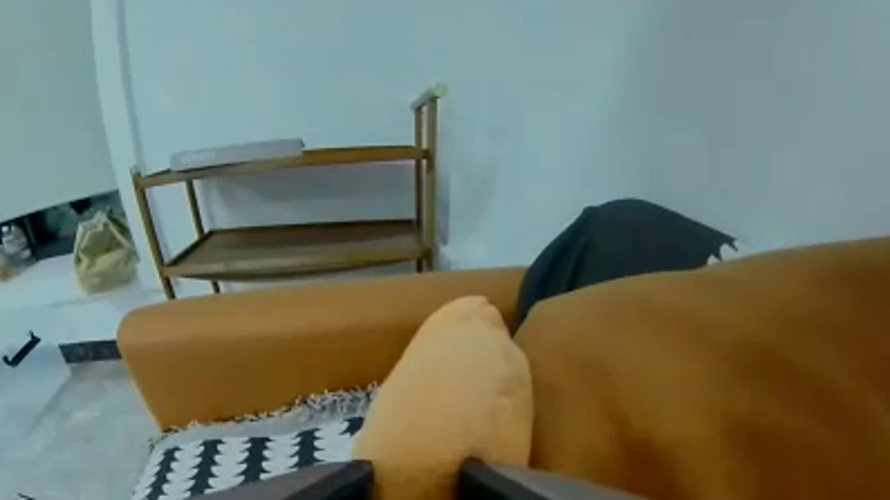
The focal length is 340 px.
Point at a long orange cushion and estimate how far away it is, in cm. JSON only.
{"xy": [283, 337], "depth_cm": 38.3}
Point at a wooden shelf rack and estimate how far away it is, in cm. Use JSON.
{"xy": [292, 250], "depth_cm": 83.4}
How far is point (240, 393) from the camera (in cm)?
40.5
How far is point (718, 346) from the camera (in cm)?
13.7
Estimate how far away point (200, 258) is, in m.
0.761
